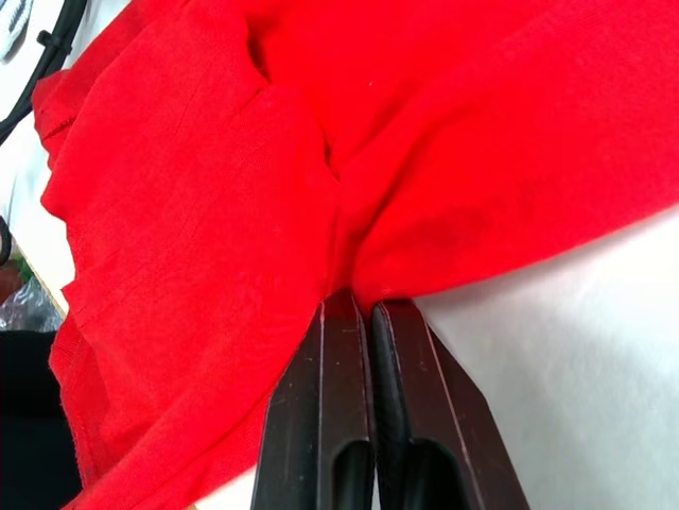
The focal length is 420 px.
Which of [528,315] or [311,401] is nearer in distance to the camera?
[311,401]

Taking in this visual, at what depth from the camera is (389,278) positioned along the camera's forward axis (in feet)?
0.270

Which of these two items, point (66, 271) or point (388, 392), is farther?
point (66, 271)

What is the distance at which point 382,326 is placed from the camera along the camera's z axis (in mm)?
73

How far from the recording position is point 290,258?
0.106 m

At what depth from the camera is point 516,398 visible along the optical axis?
3.23 inches

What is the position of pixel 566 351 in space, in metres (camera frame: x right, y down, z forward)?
(0.043, 0.019, 0.079)

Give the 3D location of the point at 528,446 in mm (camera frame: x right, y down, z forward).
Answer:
(36, 38, 79)

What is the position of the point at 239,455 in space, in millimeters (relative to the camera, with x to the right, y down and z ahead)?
(-27, 55, 111)

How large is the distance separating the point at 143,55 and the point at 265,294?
0.109m

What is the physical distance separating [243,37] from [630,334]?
0.420ft

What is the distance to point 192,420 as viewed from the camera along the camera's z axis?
11.2 centimetres

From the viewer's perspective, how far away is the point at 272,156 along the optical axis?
0.113 meters

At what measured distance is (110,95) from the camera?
0.160 m

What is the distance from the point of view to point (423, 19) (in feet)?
0.303

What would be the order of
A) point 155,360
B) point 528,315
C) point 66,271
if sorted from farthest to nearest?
point 66,271, point 155,360, point 528,315

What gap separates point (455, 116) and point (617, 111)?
28 millimetres

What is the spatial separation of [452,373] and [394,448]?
0.015 metres

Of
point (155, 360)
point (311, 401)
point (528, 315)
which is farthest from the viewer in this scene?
point (155, 360)

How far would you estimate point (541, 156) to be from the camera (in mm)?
74

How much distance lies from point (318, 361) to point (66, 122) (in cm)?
18.8

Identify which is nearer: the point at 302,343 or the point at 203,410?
the point at 302,343
